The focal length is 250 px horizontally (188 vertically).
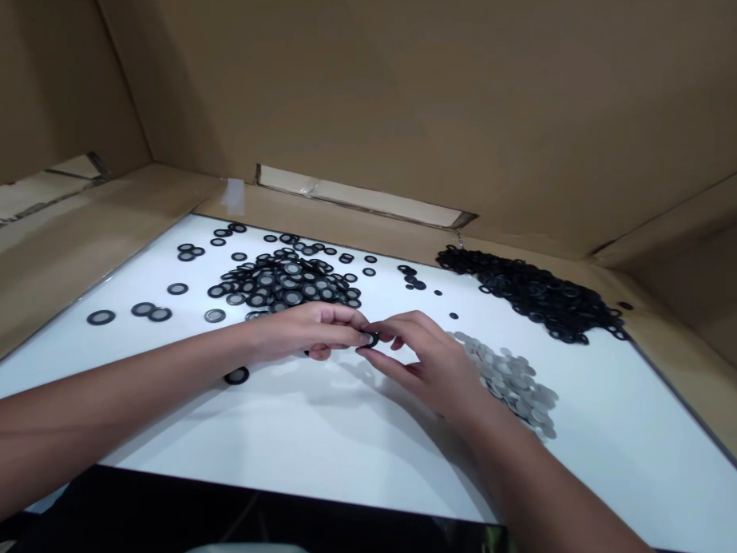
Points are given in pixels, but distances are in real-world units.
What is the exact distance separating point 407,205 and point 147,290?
0.593 metres

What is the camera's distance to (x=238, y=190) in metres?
0.496

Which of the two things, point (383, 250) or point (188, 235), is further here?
point (383, 250)

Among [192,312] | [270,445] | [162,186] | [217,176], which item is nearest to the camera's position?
[270,445]

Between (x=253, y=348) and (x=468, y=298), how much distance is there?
14.93 inches

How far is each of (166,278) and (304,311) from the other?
22.8cm

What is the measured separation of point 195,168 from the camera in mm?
513

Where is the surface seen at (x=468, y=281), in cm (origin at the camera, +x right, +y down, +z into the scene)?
(18.6, 1.3, 51.1)

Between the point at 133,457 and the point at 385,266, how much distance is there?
1.390ft

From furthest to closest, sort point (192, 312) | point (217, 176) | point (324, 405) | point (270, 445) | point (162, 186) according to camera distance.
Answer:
point (217, 176)
point (162, 186)
point (192, 312)
point (324, 405)
point (270, 445)

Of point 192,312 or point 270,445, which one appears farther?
point 192,312

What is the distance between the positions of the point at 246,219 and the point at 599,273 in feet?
2.758

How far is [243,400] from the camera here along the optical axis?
0.746ft

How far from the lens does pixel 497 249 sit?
25.66 inches

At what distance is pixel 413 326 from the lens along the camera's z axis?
216 mm

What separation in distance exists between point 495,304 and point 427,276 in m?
0.133

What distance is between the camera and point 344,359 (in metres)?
0.298

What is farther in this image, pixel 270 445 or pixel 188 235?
pixel 188 235

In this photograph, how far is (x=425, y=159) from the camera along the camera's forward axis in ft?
1.632

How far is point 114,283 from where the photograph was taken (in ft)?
0.910

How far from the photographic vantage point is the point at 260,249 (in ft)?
1.314

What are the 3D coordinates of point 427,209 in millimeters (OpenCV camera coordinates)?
(147, -228, 679)

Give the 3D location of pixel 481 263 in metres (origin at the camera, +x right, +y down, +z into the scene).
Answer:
(0.218, -0.032, 0.531)
